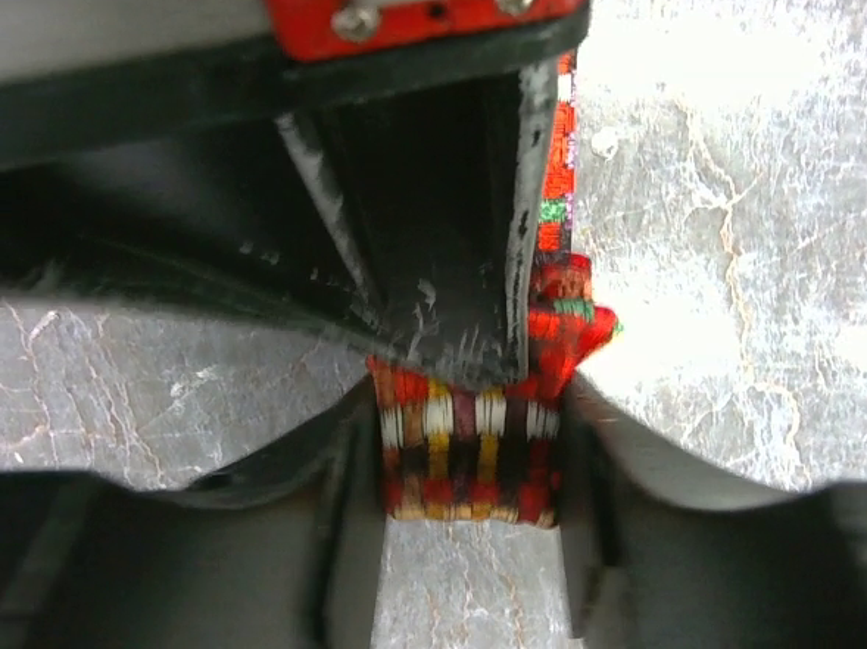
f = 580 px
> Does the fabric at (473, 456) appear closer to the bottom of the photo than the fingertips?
Yes.
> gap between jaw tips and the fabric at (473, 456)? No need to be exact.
About 4cm.
